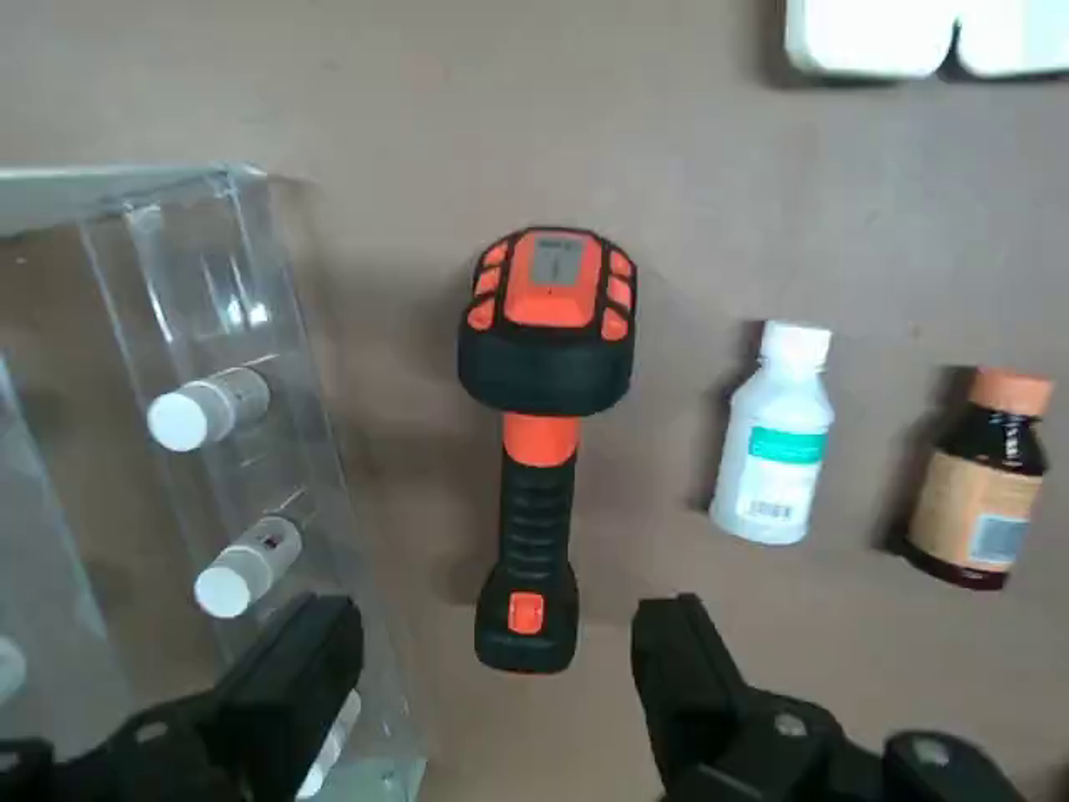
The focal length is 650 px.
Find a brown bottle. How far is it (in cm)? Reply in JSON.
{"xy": [982, 492], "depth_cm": 28.6}
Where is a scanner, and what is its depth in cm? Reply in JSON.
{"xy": [545, 319], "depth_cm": 24.1}
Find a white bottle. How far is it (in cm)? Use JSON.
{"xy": [777, 443], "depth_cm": 28.5}
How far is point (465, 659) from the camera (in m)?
0.371
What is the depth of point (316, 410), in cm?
33.7
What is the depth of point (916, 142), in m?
0.288
